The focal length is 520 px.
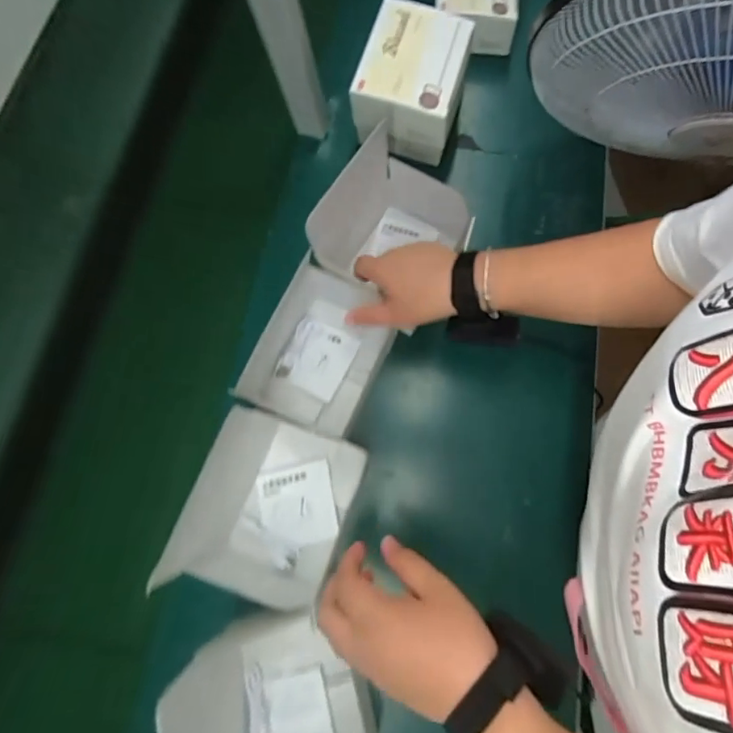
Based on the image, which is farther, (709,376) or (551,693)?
(551,693)

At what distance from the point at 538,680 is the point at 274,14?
0.663 metres

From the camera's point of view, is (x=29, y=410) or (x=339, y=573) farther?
(x=29, y=410)

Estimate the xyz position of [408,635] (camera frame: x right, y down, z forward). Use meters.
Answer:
(0.034, 0.174, 0.381)

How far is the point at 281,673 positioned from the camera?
1.932ft

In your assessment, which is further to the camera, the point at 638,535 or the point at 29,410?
the point at 29,410

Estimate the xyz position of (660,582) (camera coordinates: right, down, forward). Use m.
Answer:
(0.132, 0.093, 0.229)

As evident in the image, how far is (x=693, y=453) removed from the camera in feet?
0.812

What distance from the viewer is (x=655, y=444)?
0.270m

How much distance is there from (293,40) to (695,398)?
577 millimetres

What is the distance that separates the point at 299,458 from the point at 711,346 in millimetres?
461

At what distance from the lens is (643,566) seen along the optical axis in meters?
0.243

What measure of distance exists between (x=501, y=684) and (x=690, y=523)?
0.673 feet

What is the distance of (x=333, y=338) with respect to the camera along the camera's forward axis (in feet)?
2.090

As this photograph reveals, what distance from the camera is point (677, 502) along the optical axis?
0.238 metres

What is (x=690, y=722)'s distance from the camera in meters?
0.202

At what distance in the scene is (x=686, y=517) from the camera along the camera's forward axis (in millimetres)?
226

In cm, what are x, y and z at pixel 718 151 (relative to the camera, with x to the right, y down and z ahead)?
(38.7, -23.5, 48.3)

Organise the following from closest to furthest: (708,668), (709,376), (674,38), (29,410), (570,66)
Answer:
(708,668) < (709,376) < (674,38) < (570,66) < (29,410)

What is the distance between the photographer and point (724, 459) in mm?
229

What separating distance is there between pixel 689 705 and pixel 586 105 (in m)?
0.503

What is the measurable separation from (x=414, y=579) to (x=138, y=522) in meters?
0.434

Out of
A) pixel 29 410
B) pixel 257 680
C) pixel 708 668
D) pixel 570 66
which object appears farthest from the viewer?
pixel 29 410
